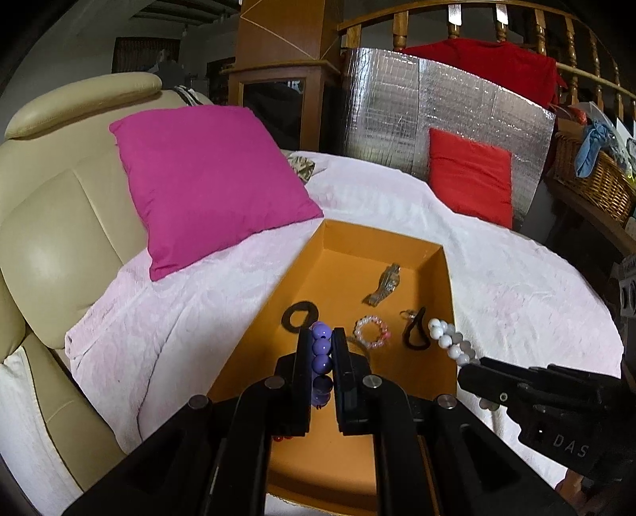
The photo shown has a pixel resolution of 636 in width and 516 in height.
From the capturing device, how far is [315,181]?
63.1 cm

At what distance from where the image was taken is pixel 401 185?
2.098 feet

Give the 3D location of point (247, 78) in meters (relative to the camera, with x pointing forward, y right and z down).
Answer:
(0.714, -0.278, -0.774)

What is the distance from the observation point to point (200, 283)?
33.9cm

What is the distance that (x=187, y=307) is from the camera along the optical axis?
0.299m

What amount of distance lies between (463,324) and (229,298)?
333mm

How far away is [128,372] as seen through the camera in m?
0.218

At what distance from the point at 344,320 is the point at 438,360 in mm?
123

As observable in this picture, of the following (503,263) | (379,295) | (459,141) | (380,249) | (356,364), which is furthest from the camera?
(459,141)

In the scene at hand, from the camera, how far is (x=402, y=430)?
0.178 feet

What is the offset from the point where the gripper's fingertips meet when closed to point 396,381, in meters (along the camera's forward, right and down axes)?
(0.097, 0.082, 0.077)

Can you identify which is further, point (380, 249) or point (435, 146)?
point (435, 146)

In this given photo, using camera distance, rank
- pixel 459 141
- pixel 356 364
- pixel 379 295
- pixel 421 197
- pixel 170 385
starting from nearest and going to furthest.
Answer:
1. pixel 356 364
2. pixel 170 385
3. pixel 379 295
4. pixel 421 197
5. pixel 459 141

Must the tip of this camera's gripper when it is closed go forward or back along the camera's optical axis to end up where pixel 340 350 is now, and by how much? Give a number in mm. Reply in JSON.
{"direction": "back", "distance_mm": 33}

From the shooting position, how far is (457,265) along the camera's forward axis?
41.3 cm

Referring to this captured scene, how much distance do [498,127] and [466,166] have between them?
29.5cm

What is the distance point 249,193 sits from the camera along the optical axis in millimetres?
419

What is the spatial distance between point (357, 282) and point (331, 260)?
0.209 ft

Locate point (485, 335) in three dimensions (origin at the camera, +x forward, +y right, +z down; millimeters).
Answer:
(282, 242, 90)

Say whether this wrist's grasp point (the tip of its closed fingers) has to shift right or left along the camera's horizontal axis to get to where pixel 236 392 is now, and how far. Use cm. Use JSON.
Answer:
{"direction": "left", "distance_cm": 7.5}

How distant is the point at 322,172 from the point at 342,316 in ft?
1.560

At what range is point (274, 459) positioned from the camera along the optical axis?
16.3cm

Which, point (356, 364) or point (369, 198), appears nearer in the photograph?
point (356, 364)

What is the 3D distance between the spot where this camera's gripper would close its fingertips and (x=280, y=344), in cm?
14.7

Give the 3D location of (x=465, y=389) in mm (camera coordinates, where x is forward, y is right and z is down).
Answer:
(121, 94, 73)

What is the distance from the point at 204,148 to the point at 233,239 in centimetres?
18.7
